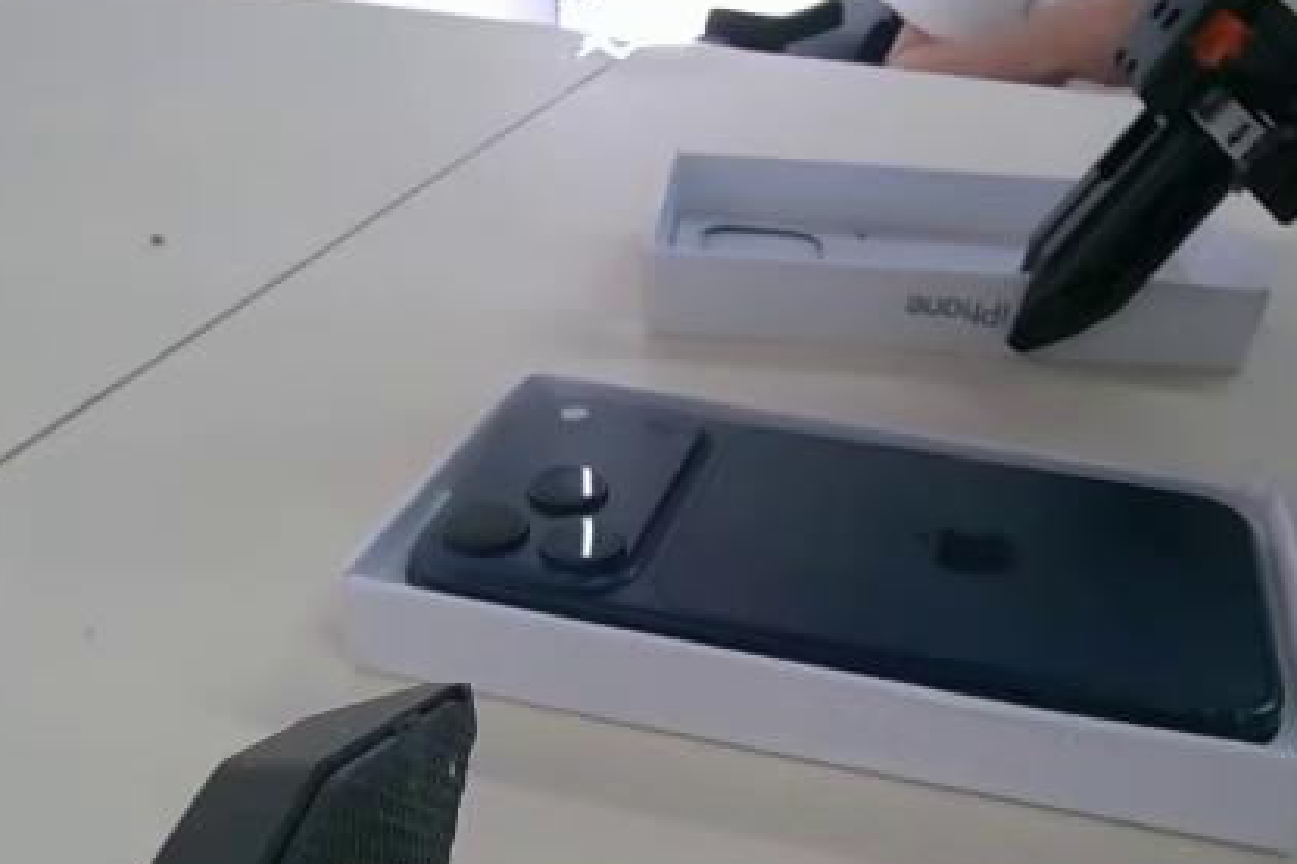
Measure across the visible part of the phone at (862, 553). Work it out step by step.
Actual size ≈ 15.9 cm
Edge pixels: (444, 476), (1272, 629)
Size in pixels = √((1272 - 444)² + (629 - 476)²) = 842 px
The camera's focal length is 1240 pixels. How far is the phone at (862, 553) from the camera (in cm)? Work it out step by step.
Distance = focal length · actual size / size in pixels = 1240 · 15.9 / 842 = 23.4 cm
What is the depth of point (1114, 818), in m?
0.209
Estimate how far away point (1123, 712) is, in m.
0.203
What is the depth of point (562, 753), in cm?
21.5
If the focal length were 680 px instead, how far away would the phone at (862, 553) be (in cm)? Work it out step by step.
Distance = focal length · actual size / size in pixels = 680 · 15.9 / 842 = 12.8 cm
